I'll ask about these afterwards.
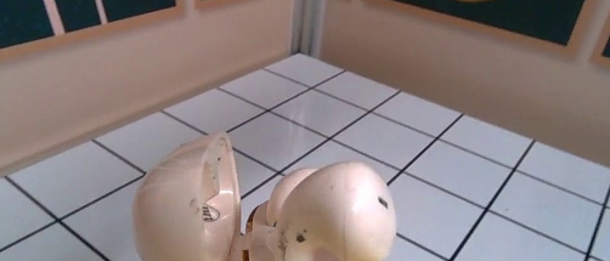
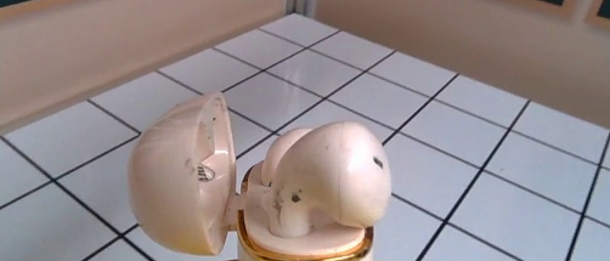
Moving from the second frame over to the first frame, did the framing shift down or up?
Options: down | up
up
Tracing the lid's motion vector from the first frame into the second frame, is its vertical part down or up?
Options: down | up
up
